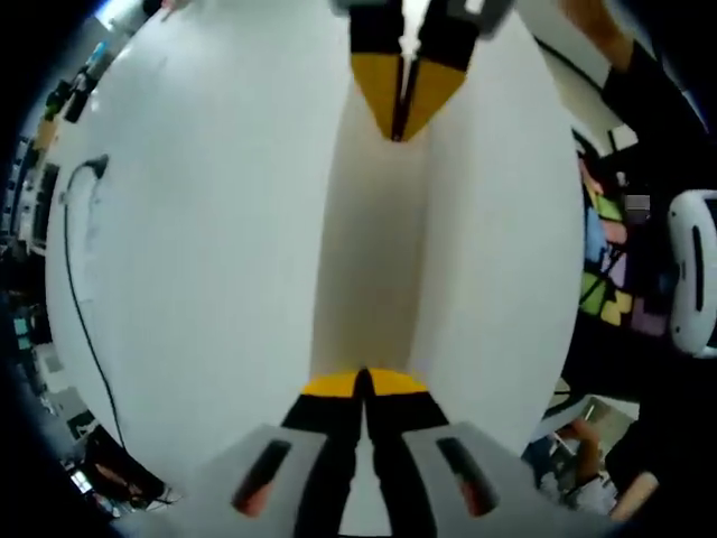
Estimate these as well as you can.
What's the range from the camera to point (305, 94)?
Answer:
Point (305, 94) sits about 145 mm away.
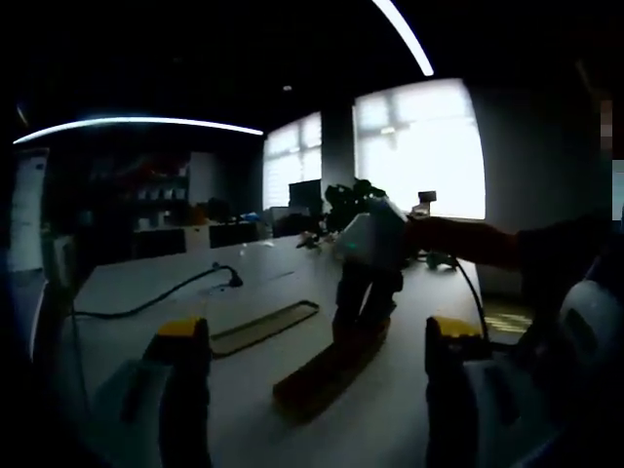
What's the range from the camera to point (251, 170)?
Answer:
Point (251, 170) sits about 4655 mm away.
